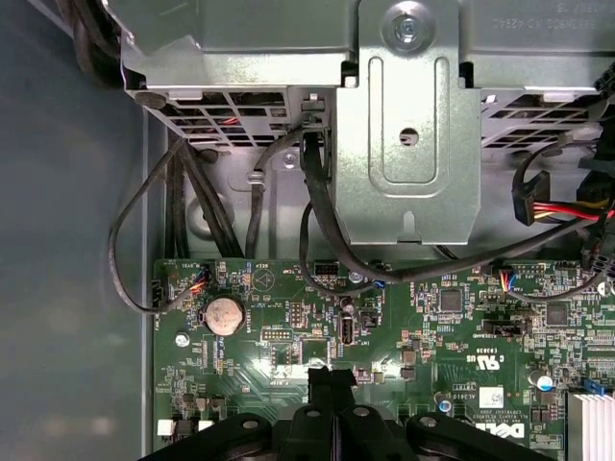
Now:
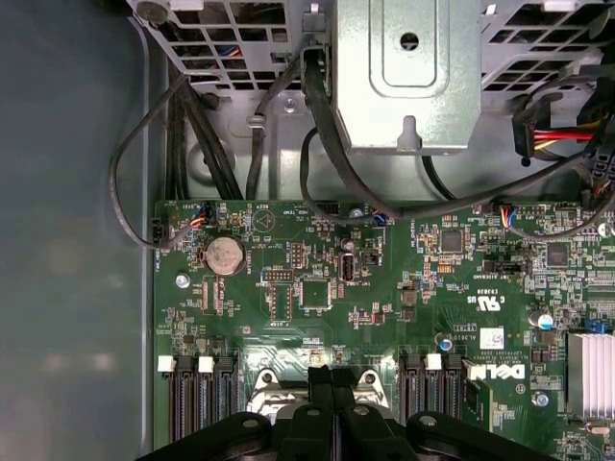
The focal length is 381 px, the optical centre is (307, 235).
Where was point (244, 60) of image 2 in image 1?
[243, 128]
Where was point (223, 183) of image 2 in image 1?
[222, 240]
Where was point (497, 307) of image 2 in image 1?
[496, 366]
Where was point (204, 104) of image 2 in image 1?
[203, 159]
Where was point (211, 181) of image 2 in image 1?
[211, 236]
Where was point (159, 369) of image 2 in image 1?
[159, 432]
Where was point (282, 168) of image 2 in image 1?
[281, 224]
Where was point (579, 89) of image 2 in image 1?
[579, 148]
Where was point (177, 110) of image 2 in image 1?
[176, 166]
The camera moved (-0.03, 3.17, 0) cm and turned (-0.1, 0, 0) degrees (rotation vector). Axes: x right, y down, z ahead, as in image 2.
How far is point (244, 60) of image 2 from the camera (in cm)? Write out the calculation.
Same point in image 1: (243, 128)
Lens distortion: small
Without the rotation = (243, 128) rotated by (0.1, 0, 0) degrees = (243, 127)
Shift in y = 127 - 60 = 67 px
Pixels from centre = 127 - 235 = -108 px
Depth = (focal length · move down - pixels from centre · move ahead) / shift = (381 · 3.17 - (-108) · 0) / 67 = (1207.77 - 0) / 67 = 1207.77 / 67 = 18.0 cm
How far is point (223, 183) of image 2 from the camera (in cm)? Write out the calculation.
Same point in image 1: (222, 240)
Lens distortion: small
Without the rotation = (222, 240) rotated by (0.1, 0, 0) degrees = (222, 239)
Shift in y = 239 - 183 = 56 px
Pixels from centre = 239 - 235 = 4 px
Depth = (focal length · move down - pixels from centre · move ahead) / shift = (381 · 3.17 - 4 · 0) / 56 = (1207.77 - 0) / 56 = 1207.77 / 56 = 21.6 cm
